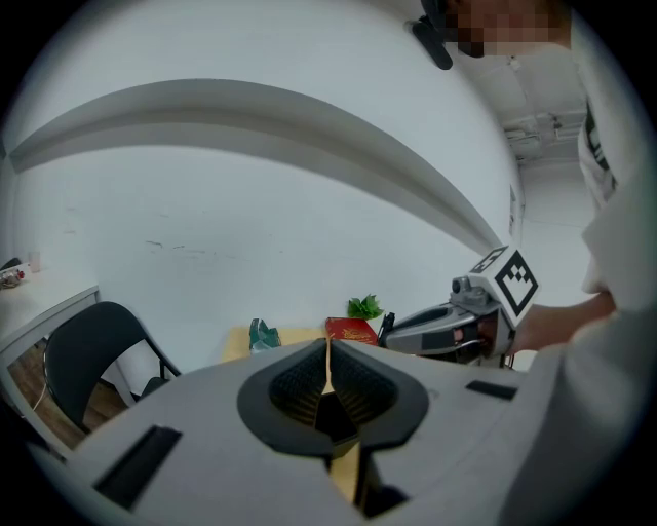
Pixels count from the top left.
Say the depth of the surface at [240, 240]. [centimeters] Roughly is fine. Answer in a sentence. The surface at [240, 240] is at a depth of 48 centimetres.
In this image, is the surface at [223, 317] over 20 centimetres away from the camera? yes
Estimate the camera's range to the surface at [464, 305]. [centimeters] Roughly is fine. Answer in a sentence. In this image, the depth of the surface at [464, 305] is roughly 15 centimetres.
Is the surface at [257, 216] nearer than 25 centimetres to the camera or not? no
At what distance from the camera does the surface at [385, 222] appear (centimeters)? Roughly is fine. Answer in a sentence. The surface at [385, 222] has a depth from the camera of 66 centimetres.
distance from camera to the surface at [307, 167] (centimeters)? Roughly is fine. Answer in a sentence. Looking through the camera, the surface at [307, 167] is about 50 centimetres away.
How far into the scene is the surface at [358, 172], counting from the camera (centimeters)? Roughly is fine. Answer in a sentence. From the lens, the surface at [358, 172] is about 57 centimetres away.
